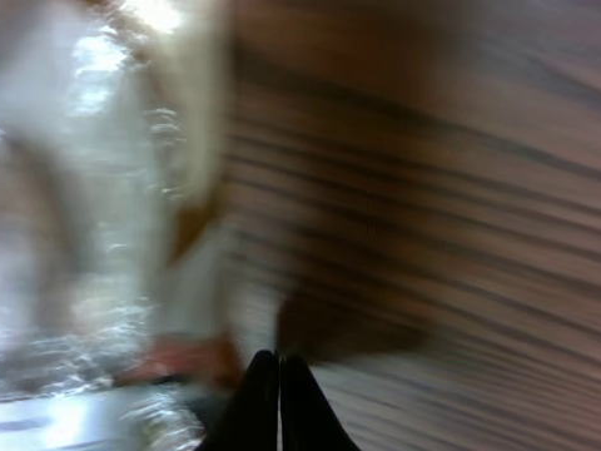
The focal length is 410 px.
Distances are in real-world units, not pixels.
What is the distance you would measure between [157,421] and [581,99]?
0.123 m

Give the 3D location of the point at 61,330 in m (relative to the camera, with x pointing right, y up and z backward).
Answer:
(-0.064, -0.028, -0.106)

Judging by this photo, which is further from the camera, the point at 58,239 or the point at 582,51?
the point at 58,239

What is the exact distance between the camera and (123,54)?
0.084 metres

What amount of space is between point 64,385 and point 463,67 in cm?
12.6

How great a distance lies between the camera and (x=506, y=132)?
0.255 feet

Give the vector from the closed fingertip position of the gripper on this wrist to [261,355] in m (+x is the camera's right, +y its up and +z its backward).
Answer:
(-0.005, 0.006, 0.005)

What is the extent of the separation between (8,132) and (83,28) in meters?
0.031

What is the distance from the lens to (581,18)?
70mm

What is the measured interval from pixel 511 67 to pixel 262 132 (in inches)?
1.92

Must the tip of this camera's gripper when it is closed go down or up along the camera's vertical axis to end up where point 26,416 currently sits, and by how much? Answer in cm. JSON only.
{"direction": "down", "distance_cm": 2.2}

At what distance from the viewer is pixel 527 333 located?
0.291 feet

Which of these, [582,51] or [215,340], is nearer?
[582,51]

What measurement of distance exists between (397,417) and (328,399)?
0.057 ft

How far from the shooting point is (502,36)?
0.239 feet

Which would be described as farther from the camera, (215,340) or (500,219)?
(215,340)

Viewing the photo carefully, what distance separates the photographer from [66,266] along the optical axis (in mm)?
101

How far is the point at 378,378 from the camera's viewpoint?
0.100 meters

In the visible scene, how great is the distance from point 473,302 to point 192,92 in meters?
0.076

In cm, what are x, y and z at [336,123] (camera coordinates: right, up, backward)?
(0.7, 2.1, -8.3)

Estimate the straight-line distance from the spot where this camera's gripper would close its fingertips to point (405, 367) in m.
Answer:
0.029

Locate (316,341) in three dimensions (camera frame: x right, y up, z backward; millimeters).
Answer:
(4, -28, -100)

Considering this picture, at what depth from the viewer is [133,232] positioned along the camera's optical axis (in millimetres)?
96

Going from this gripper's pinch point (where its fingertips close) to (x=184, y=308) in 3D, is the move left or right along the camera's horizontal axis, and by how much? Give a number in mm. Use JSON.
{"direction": "left", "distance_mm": 25}

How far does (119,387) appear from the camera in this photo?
0.109 m
